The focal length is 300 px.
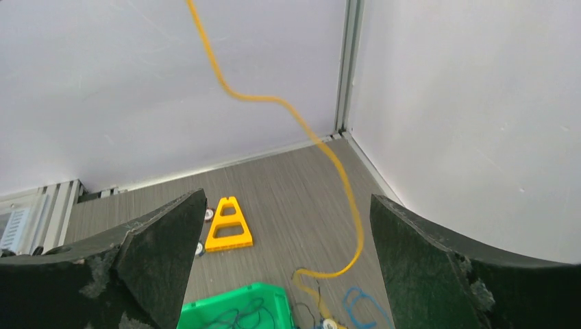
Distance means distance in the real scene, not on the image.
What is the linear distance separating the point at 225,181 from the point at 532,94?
1.997ft

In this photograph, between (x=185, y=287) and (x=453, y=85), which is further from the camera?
(x=453, y=85)

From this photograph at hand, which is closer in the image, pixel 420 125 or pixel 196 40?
pixel 420 125

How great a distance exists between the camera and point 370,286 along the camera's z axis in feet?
1.793

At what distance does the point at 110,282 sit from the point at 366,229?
1.977 feet

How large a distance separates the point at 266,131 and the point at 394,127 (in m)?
0.348

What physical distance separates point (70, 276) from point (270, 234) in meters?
0.583

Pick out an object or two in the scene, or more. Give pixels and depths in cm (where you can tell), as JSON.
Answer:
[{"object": "blue cable", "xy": [360, 305]}, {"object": "triangle", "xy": [227, 225], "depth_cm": 63.7}]

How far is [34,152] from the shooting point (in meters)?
0.665

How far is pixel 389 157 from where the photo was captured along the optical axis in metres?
0.698

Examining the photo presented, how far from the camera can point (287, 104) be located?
79.3cm

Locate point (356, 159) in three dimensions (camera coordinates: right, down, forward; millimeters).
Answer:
(170, -16, 781)

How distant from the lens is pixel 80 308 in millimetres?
63

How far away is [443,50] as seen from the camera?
46.9 centimetres

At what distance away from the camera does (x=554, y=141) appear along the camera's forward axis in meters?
0.348

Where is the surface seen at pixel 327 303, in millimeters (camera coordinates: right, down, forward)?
(64, 247, 526)

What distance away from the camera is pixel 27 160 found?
0.673 meters

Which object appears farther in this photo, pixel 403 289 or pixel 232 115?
pixel 232 115
